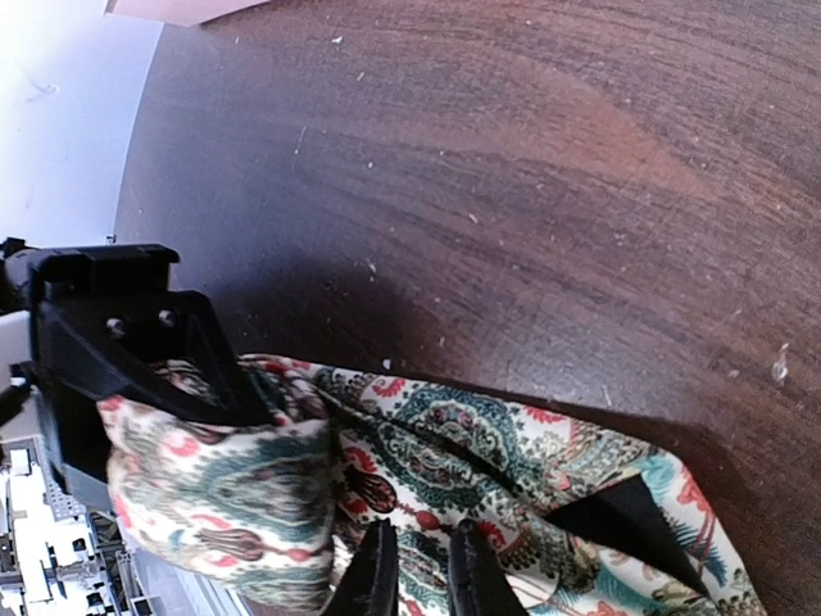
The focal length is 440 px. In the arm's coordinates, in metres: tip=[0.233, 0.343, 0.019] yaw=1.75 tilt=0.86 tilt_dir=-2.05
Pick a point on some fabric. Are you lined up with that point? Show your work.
Fabric: at (249, 507)
Going straight down, the gripper lands at: (433, 533)
Gap right in the image ≈ -0.023 m
Gap up in the image ≈ 0.010 m
Image right, in the arm's axes = (cos(yaw), sin(yaw)) = (cos(1.75), sin(1.75)) = (-0.178, 0.984)
Image up, in the arm's axes = (-sin(yaw), cos(yaw)) = (-0.984, -0.178)
Move = gap right × image right + gap up × image up = -0.023 × (-0.178, 0.984) + 0.010 × (-0.984, -0.178) = (-0.006, -0.024) m
Goal = tip + move = (0.233, 0.343) + (-0.006, -0.024) = (0.227, 0.319) m
Distance to move = √((-0.006)² + (-0.024)²) = 0.025 m
Lined up (within 0.02 m)? 0.025 ≥ 0.02, so no
